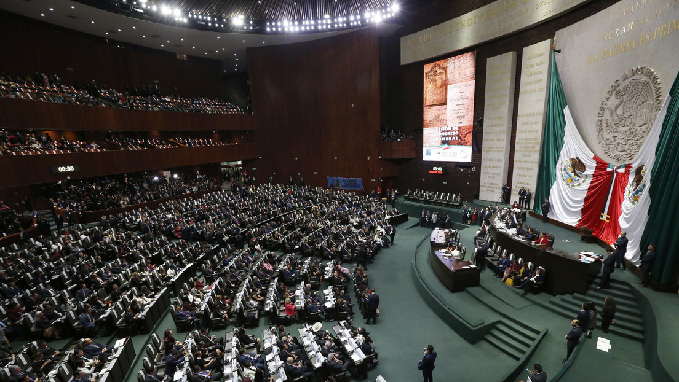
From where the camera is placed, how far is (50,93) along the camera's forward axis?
16.2 metres

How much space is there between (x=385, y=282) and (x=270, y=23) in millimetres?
22000

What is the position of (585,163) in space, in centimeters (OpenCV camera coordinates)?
(947, -105, 1141)

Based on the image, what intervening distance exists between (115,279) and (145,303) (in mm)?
2046

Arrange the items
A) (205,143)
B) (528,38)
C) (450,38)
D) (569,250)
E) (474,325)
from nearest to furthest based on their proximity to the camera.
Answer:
(474,325) < (569,250) < (528,38) < (450,38) < (205,143)

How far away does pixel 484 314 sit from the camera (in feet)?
27.6

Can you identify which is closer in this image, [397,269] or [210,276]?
[210,276]

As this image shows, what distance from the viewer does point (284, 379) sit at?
20.2 feet

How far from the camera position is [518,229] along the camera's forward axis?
35.3ft

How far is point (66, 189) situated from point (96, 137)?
12.7 ft

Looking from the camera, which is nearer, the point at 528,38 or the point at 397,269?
the point at 397,269

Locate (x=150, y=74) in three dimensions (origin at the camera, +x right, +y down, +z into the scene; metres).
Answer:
(-16.38, -10.18, 25.78)

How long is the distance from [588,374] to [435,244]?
6.96 meters

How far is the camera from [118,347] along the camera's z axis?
6715mm

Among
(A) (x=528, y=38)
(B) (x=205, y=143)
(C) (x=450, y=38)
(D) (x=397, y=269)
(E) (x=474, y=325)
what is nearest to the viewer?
(E) (x=474, y=325)

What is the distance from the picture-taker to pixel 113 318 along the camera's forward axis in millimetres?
7957

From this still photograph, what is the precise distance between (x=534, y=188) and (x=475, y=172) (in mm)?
4285

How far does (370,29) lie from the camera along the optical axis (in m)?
23.3

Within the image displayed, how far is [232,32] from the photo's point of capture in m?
23.0

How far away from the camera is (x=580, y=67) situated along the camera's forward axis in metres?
12.0

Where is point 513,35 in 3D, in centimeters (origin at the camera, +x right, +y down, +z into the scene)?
(965, -866, 1647)

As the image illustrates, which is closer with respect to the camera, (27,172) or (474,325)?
(474,325)

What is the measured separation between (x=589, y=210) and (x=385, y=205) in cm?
1265
